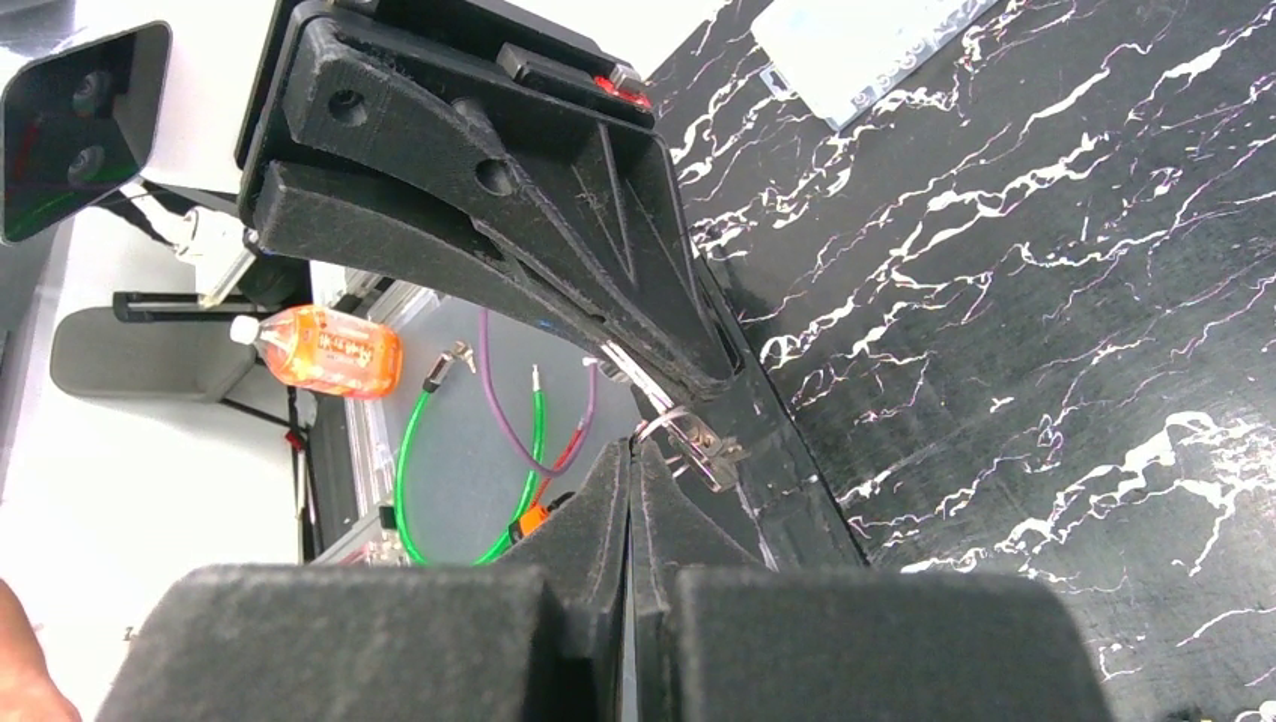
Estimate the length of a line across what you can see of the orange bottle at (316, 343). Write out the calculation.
Actual span: about 10.4 cm
Edge pixels: (305, 389), (326, 308)
Span in pixels = sqrt((326 - 305)^2 + (389 - 308)^2) = 84 px
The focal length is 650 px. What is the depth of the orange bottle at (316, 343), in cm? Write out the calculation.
Distance = focal length * actual span / span in pixels = 650 * 10.4 / 84 = 80.5 cm
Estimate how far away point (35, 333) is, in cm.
208.8
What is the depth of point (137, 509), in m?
2.066
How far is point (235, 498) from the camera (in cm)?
232.3
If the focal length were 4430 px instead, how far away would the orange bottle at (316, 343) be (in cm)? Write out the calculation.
Distance = focal length * actual span / span in pixels = 4430 * 10.4 / 84 = 548.5 cm
